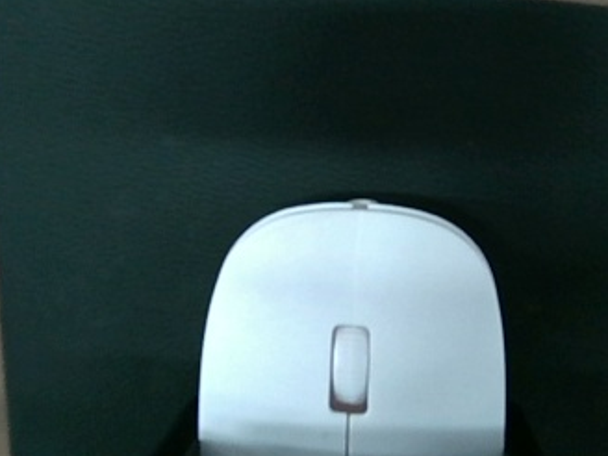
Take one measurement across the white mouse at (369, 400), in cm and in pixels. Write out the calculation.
Actual size ≈ 6.0 cm
Opposite edges: (201, 400), (505, 400)
Size in the image = 505 - 201 = 304 px
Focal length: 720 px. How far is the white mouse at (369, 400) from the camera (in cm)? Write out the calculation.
Distance from the camera = focal length · actual size / size in the image = 720 · 6.0 / 304 = 14.2 cm
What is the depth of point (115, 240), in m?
0.16
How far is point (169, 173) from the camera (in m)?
0.15
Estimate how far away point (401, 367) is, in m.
0.14
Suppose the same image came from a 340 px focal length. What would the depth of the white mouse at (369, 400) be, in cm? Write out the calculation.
Distance from the camera = focal length · actual size / size in the image = 340 · 6.0 / 304 = 6.7 cm
